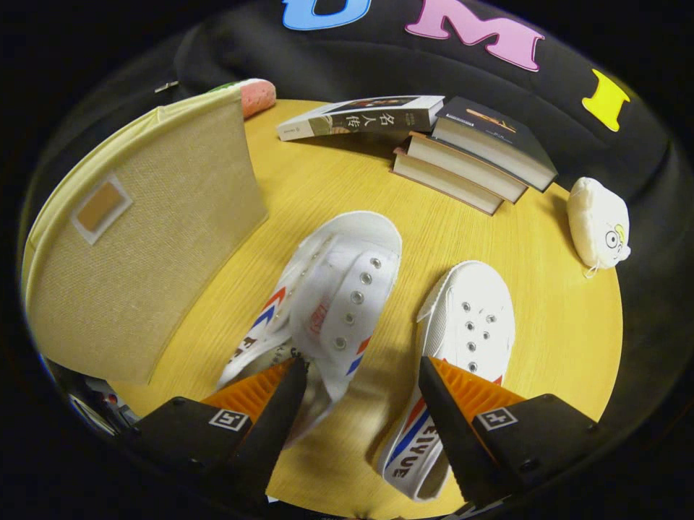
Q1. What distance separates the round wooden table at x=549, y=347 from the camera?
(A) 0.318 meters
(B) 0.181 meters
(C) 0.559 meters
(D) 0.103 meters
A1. (B)

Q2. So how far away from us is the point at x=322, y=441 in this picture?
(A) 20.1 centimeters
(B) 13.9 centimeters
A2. (B)

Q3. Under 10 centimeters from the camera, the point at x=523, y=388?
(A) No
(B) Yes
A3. (A)

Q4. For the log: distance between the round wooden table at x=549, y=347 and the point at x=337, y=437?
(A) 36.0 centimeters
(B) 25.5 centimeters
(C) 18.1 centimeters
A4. (B)

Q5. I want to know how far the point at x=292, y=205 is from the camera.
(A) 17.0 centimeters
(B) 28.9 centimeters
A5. (B)

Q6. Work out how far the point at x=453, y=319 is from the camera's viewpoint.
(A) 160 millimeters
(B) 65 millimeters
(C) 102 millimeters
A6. (A)

